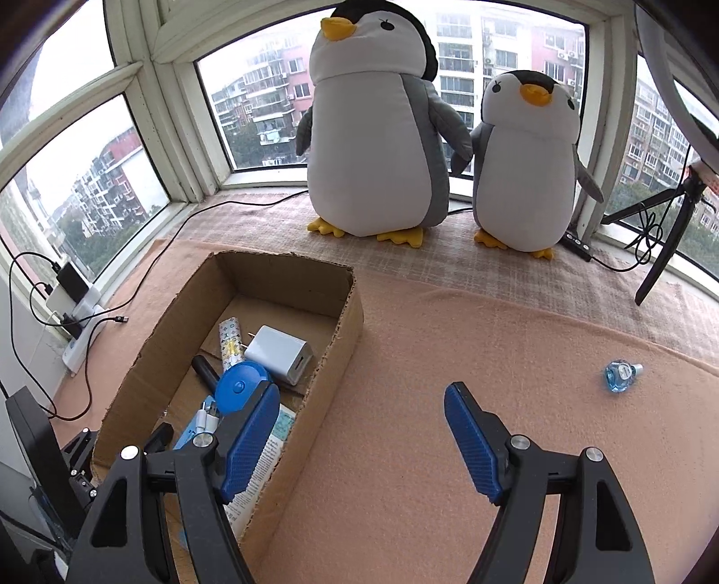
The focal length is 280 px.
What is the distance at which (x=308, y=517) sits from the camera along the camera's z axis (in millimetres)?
158

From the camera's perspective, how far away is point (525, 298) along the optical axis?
25.3cm

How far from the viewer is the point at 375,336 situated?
0.247m

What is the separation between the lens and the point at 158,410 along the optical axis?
0.209m

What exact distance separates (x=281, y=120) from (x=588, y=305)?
541mm

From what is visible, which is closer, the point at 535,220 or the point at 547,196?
the point at 547,196

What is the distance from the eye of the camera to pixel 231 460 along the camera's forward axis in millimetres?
65

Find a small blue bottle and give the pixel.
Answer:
(619, 375)

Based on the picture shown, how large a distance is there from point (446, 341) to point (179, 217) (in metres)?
0.570

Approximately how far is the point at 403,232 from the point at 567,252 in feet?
0.737

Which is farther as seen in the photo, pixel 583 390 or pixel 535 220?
pixel 535 220

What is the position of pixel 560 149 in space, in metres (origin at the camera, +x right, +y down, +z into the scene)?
(0.193, -0.157, 0.182)

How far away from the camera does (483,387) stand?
0.667 feet

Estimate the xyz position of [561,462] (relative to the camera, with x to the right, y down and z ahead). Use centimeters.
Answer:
(6.3, 4.8, 6.1)

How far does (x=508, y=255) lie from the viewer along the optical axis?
0.957 feet

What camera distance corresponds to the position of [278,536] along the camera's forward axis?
14.9 cm

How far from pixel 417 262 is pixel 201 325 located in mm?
242

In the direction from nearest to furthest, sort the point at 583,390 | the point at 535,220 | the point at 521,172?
the point at 583,390 → the point at 521,172 → the point at 535,220
